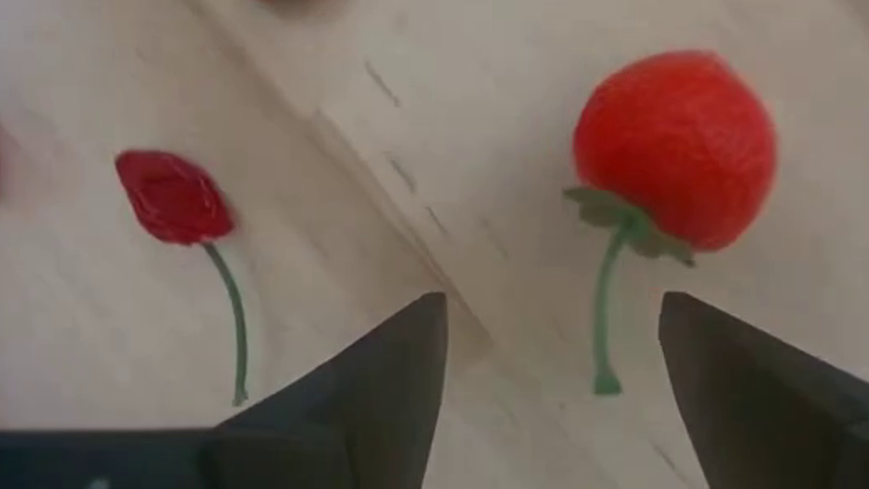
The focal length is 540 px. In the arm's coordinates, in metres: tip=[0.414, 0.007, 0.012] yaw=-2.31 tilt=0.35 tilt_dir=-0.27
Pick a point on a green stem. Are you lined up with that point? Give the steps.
Green stem: at (604, 311)
Going straight down, the gripper lands at: (570, 291)
Error right in the image ≈ 0.008 m
Error up in the image ≈ -0.005 m
Image right, in the arm's axes = (cos(yaw), sin(yaw)) = (cos(-2.31), sin(-2.31)) = (-0.674, -0.739)
Image up, in the arm's axes = (-sin(yaw), cos(yaw)) = (0.739, -0.674)
Move = error right · image right + error up · image up = 0.008 · (-0.674, -0.739) + (-0.005) · (0.739, -0.674) = (-0.009, -0.003) m
New position = tip + move = (0.414, 0.007) + (-0.009, -0.003) = (0.405, 0.004) m
Length of the move = √((-0.009)² + (-0.003)²) = 0.009 m
Lined up (within 0.02 m)? 0.009 < 0.02, so yes
